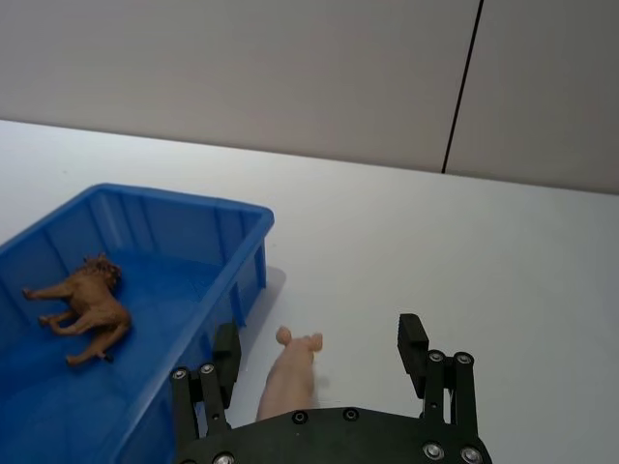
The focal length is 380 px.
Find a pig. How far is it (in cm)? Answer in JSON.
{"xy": [288, 378], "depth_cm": 21.7}
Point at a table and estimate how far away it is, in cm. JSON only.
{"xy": [464, 252], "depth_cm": 38.2}
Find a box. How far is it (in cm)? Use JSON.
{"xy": [237, 209], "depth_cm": 31.9}
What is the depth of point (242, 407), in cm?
25.1
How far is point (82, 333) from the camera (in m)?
0.290
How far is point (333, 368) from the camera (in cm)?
27.5
